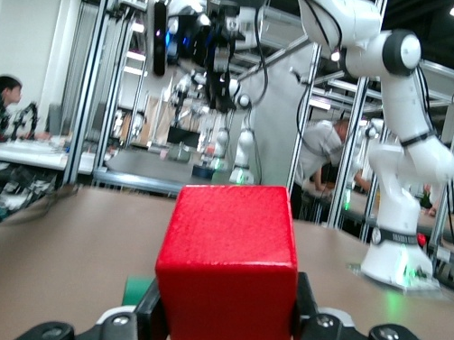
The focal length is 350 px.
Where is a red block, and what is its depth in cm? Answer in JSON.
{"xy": [226, 270], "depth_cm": 11.9}
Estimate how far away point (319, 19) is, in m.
0.712
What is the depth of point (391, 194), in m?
0.985
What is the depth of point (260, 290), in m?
0.122
